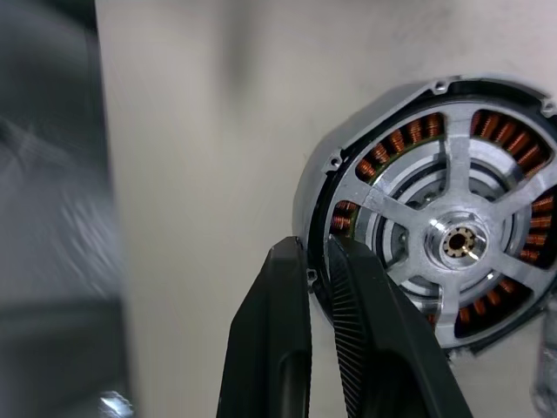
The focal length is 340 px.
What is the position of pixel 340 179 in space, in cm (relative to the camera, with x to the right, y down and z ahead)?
(2.0, -0.9, 10.4)

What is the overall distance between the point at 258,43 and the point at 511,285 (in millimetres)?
129

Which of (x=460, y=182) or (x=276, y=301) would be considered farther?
(x=460, y=182)

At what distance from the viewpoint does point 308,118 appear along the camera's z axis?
13.8 centimetres

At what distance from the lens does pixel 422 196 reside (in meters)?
0.11

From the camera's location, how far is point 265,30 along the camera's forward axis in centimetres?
14.1

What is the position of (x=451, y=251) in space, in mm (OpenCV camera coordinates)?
(54, 13, 105)

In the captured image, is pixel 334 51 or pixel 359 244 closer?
pixel 359 244

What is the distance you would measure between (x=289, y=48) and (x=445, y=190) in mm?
84

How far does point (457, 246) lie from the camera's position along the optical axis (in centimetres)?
10.6

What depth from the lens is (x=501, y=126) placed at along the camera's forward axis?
0.340ft

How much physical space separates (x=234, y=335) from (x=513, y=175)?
100 mm

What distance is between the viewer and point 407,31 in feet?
0.45

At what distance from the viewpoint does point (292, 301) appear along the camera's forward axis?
6.6cm

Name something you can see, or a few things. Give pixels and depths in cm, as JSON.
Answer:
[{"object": "motor housing", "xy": [409, 140], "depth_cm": 10.5}]

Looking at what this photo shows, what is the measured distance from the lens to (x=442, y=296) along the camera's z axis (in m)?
0.11

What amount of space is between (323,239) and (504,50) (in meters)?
0.11

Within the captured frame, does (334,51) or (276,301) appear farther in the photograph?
(334,51)
